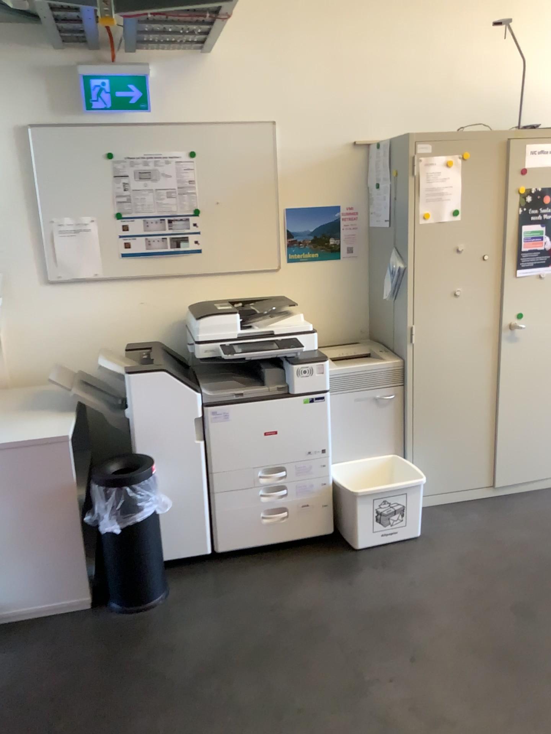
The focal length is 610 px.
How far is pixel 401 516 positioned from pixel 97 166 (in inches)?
88.9

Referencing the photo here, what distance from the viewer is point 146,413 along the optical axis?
8.63 feet

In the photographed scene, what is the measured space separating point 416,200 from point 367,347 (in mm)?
883

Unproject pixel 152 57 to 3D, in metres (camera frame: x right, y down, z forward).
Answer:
(-0.59, -1.45, 2.91)

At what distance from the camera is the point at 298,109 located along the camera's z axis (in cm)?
315

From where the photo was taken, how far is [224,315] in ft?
9.47

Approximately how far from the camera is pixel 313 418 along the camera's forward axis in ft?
9.20

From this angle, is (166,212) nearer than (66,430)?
No

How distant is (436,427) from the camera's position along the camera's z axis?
3189 mm

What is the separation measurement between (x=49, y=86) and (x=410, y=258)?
1.90 meters

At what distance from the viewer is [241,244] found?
3.24m

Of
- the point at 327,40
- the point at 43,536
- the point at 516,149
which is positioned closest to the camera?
the point at 43,536

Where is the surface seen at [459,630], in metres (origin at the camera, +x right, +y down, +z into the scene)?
(0.70, 1.03, 2.30)

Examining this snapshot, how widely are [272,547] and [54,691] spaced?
1128mm

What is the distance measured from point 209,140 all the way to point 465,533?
7.65 feet

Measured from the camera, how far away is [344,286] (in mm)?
3428

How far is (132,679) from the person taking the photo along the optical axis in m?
2.13

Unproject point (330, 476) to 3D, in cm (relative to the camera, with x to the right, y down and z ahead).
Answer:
(27, 56, 290)

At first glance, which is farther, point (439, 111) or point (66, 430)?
point (439, 111)

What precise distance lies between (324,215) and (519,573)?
2005 mm

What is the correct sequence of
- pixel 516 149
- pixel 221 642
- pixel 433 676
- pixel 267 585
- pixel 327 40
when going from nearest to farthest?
pixel 433 676, pixel 221 642, pixel 267 585, pixel 516 149, pixel 327 40

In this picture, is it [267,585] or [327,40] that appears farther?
[327,40]

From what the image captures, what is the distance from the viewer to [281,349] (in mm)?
2797
